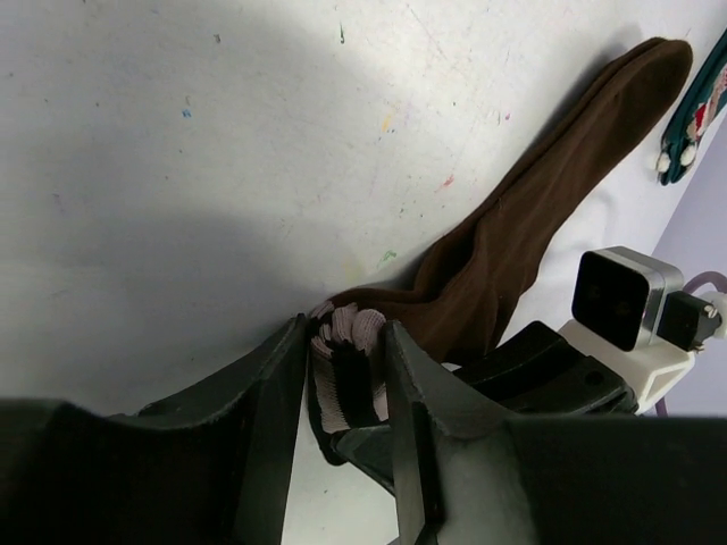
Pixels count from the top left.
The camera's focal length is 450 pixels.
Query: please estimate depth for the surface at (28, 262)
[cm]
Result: 8.9cm
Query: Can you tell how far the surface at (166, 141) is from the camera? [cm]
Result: 9.7cm
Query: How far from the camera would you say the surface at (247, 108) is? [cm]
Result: 10.7cm
